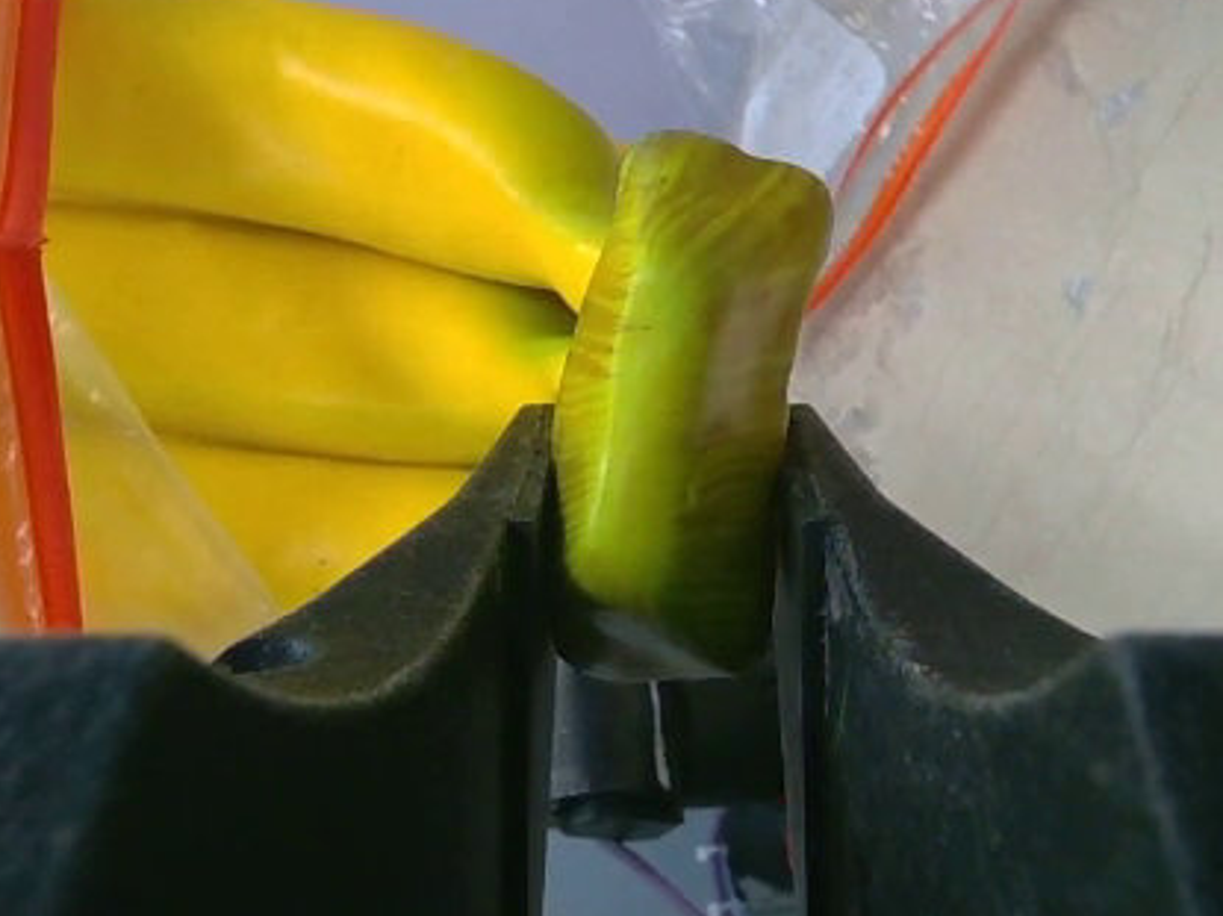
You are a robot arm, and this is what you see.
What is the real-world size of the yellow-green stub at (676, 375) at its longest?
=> Probably 56 millimeters.
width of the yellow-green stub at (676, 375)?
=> About 23 millimeters, judging by the image.
